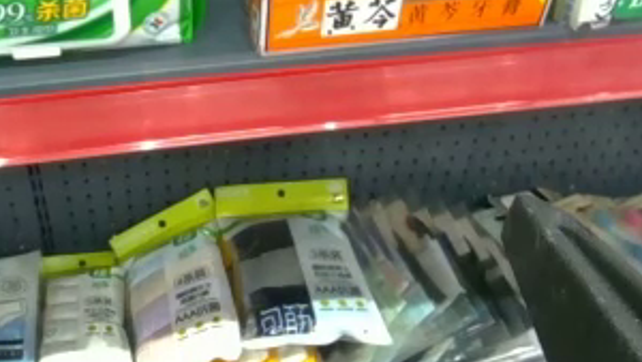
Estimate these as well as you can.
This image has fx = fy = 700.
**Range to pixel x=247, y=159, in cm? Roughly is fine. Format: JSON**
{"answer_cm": 84}

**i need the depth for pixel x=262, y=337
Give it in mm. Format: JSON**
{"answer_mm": 675}

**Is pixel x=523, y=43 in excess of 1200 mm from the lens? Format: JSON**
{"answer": false}

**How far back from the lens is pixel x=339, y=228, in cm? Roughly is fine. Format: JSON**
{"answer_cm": 81}

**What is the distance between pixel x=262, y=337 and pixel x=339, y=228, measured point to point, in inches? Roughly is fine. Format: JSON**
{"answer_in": 7}

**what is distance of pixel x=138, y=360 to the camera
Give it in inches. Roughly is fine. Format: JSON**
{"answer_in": 27}

